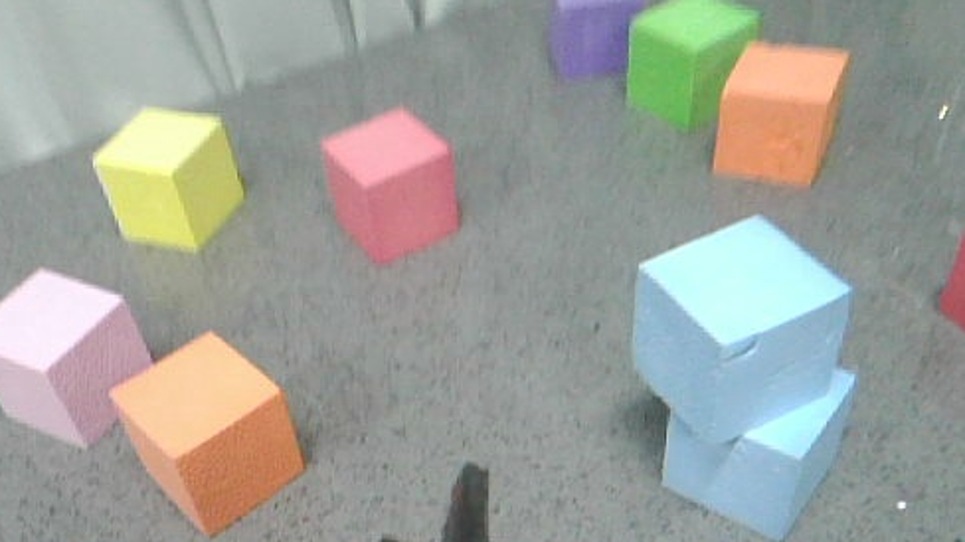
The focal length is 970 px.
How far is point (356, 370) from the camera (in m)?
0.55
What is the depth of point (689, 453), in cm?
44.2
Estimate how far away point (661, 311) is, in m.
0.40
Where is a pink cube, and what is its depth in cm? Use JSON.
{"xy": [388, 165], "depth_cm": 58.2}
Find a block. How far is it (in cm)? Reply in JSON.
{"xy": [62, 339], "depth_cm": 49.9}
